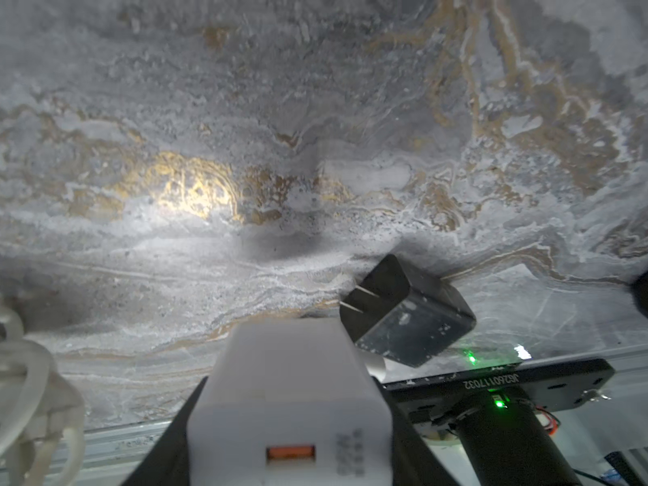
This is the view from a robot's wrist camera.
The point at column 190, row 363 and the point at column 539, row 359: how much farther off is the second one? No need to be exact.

~69 mm

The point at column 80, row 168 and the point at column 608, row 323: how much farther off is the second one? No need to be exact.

~131 mm

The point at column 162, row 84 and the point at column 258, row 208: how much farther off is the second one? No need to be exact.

~34 mm

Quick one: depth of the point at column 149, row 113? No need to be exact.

~92 mm

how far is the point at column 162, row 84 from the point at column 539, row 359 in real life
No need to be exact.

~316 mm

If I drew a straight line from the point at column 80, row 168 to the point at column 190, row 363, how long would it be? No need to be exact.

~134 mm

